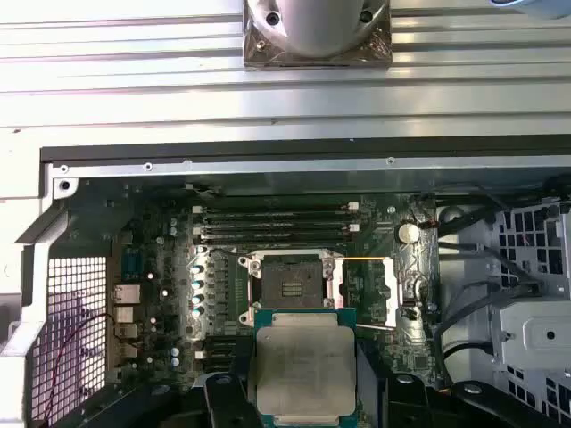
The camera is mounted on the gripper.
Measured from the camera, pixel (528, 308) is 257 mm away.
In this image, the depth of pixel (316, 215) is roughly 345 mm.
From the viewpoint of this photo, pixel (207, 388) is 102 mm away.
The camera sees pixel (452, 14) at a depth of 384 mm.
As far as I can tell, pixel (309, 111) is 379 mm from the camera.
